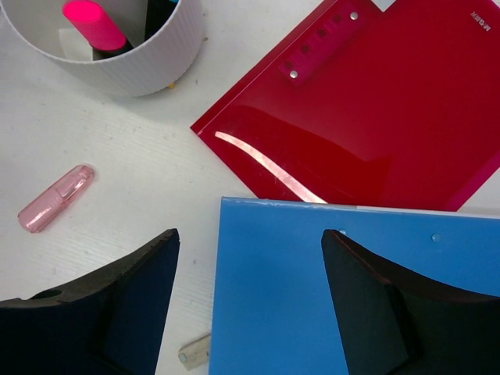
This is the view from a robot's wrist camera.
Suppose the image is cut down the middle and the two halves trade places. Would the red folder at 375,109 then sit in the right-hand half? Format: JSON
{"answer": "no"}
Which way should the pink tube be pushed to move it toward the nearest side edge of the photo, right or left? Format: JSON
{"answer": "left"}
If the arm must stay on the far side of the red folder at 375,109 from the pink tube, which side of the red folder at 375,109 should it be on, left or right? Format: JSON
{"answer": "right"}
